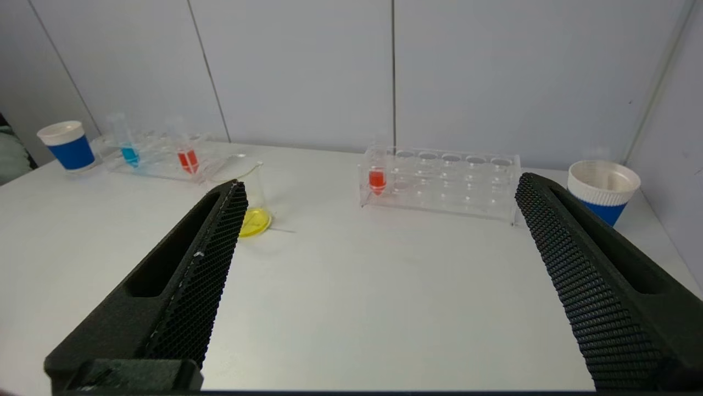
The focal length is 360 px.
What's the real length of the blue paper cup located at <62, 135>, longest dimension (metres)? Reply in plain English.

close to 0.109 m

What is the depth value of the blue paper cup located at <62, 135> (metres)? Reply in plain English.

Looks like 0.724 m.

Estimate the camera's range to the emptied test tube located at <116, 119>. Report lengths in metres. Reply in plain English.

Somewhere near 0.682 m.

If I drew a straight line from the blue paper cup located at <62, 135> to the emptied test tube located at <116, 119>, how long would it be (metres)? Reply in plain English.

I'd say 0.146 m.

